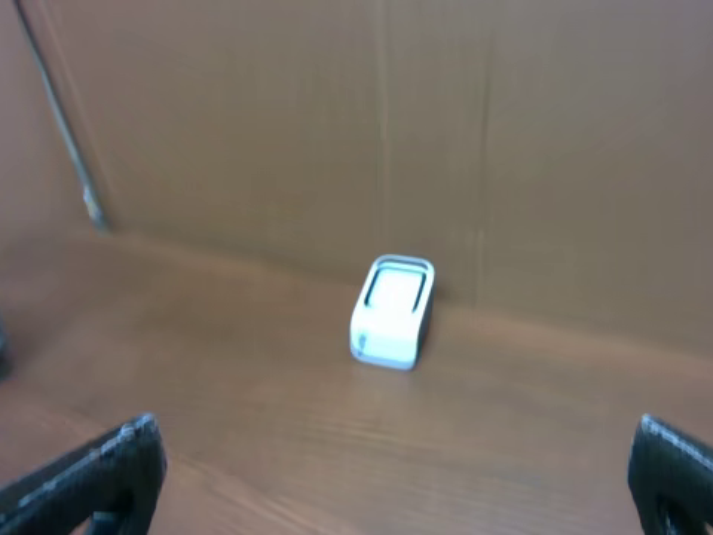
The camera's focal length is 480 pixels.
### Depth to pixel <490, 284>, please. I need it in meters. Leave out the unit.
0.696

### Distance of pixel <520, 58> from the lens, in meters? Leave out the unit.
0.533

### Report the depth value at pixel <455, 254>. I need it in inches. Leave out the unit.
27.6

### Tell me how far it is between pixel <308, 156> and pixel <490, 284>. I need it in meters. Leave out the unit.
0.337

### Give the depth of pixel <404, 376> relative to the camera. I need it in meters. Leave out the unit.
0.612

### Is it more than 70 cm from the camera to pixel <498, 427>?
No

